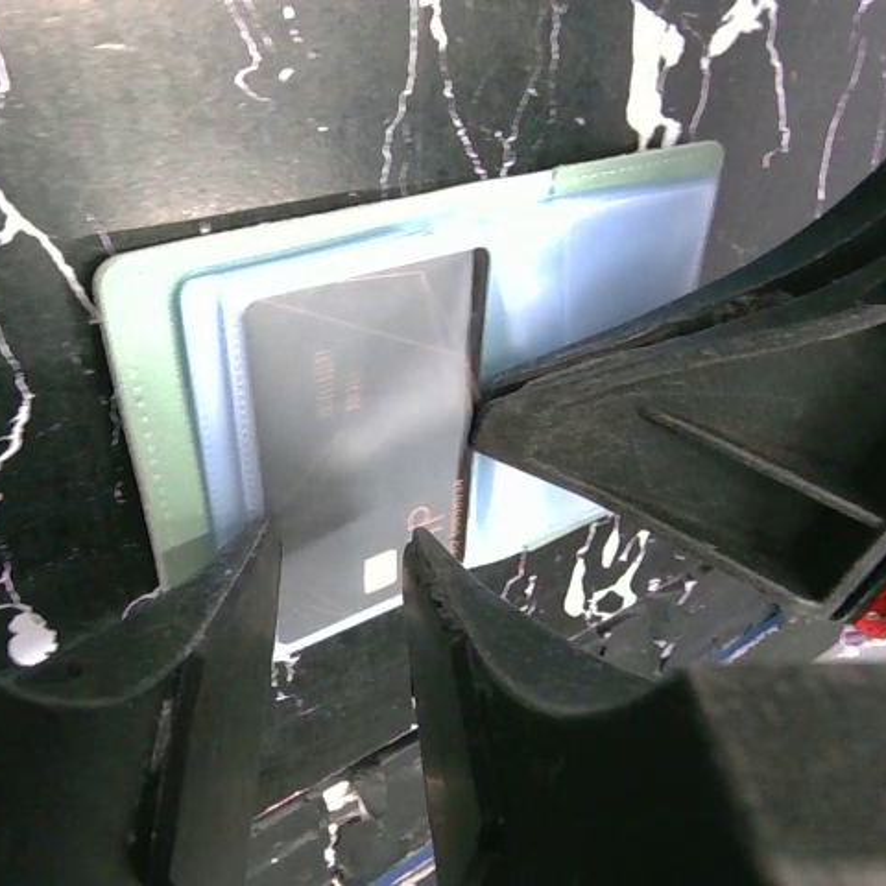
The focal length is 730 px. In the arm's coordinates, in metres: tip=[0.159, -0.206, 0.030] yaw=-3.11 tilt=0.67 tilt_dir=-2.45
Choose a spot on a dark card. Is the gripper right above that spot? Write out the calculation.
Dark card: pixel (360, 408)
Spot straight below the gripper: (319, 522)
Gap right in the picture ≈ 0.009 m
Gap up in the picture ≈ 0.025 m
Picture right, in the arm's axes = (cos(yaw), sin(yaw)) = (cos(-3.11), sin(-3.11)) = (-1.000, -0.032)
Picture up, in the arm's axes = (-sin(yaw), cos(yaw)) = (0.032, -1.000)
Move = gap right × picture right + gap up × picture up = 0.009 × (-1.000, -0.032) + 0.025 × (0.032, -1.000) = (-0.008, -0.025) m
Target = tip + move = (0.159, -0.206) + (-0.008, -0.025) = (0.151, -0.231) m
Length of the move = √((-0.008)² + (-0.025)²) = 0.026 m
Lined up (within 0.02 m)? 0.026 ≥ 0.02, so no
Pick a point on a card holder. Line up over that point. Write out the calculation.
Card holder: pixel (600, 242)
Spot straight below the gripper: (319, 522)
Gap right in the picture ≈ 0.076 m
Gap up in the picture ≈ 0.051 m
Picture right, in the arm's axes = (cos(yaw), sin(yaw)) = (cos(-3.11), sin(-3.11)) = (-1.000, -0.032)
Picture up, in the arm's axes = (-sin(yaw), cos(yaw)) = (0.032, -1.000)
Move = gap right × picture right + gap up × picture up = 0.076 × (-1.000, -0.032) + 0.051 × (0.032, -1.000) = (-0.074, -0.053) m
Target = tip + move = (0.159, -0.206) + (-0.074, -0.053) = (0.085, -0.259) m
Length of the move = √((-0.074)² + (-0.053)²) = 0.091 m
Lined up before the move (within 0.02 m)? 0.091 ≥ 0.02, so no
